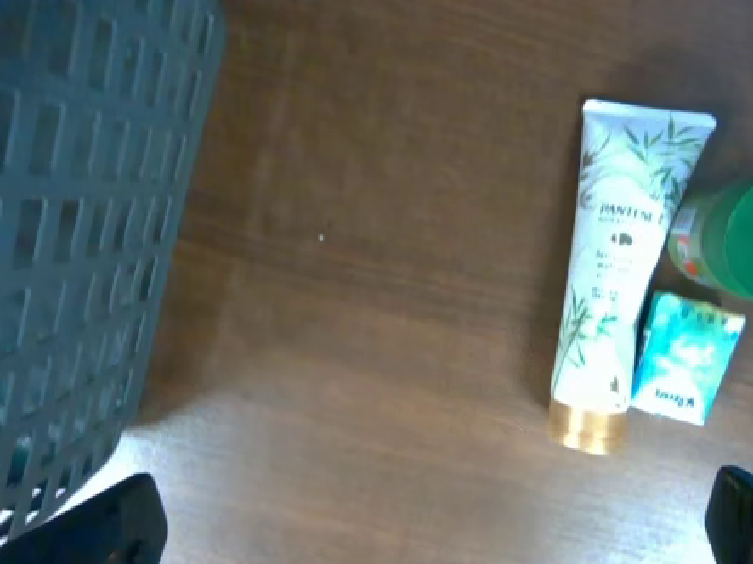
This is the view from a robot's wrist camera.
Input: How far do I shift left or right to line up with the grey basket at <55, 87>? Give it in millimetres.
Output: left by 138mm
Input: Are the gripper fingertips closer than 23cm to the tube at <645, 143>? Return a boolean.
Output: false
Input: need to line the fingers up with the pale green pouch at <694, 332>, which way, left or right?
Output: right
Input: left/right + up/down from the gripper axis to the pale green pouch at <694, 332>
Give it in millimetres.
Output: right by 155mm, down by 89mm
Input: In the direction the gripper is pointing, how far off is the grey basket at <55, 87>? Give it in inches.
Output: 5.5in
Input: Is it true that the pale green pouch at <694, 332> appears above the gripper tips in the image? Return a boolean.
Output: true
